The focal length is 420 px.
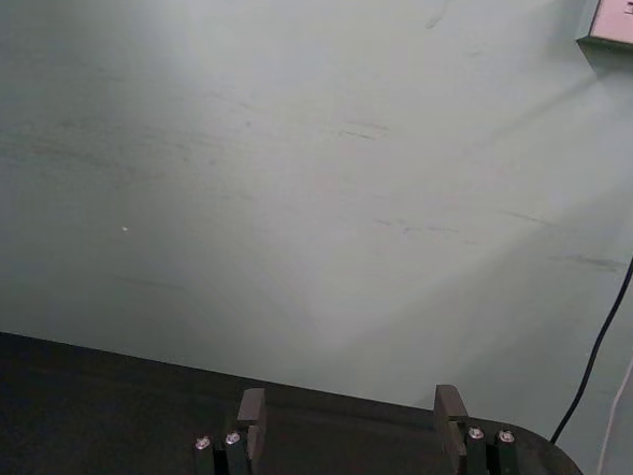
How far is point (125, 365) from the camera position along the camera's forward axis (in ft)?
1.38

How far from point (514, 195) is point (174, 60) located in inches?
22.78

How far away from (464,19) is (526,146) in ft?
0.71

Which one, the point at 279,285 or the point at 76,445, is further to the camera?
the point at 279,285

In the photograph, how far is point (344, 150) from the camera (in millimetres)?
676

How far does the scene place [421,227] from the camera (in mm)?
706

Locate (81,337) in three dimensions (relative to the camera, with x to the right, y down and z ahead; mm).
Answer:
(-429, 183, 766)

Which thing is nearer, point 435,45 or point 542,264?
point 435,45

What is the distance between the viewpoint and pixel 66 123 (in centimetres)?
67.0

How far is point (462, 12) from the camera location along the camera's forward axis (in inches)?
24.52

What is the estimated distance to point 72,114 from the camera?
66.7 cm

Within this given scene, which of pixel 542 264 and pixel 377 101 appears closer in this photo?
pixel 377 101

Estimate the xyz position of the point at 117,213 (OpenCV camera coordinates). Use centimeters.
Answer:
(-33.1, -4.0, 70.5)

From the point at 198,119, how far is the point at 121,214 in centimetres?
20.5

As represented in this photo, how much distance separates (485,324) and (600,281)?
212 millimetres

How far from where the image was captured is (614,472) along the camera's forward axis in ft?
2.72

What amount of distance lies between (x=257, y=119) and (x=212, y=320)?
1.168 ft

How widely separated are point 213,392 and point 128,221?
15.96 inches

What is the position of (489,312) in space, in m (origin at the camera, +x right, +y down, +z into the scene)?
(0.308, 0.133, 0.745)

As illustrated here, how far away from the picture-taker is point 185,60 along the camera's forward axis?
0.65 metres

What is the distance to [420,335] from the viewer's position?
2.482 feet

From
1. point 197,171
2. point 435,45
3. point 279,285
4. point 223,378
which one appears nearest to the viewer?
point 223,378

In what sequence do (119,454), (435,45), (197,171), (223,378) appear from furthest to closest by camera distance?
(197,171), (435,45), (223,378), (119,454)
